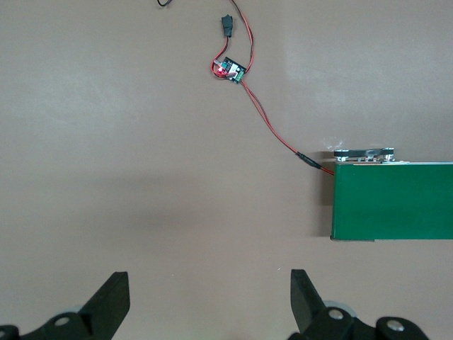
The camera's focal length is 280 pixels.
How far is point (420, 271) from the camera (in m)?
0.608
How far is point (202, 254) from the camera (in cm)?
63.3
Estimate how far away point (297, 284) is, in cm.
13.4
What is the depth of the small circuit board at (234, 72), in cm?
56.0
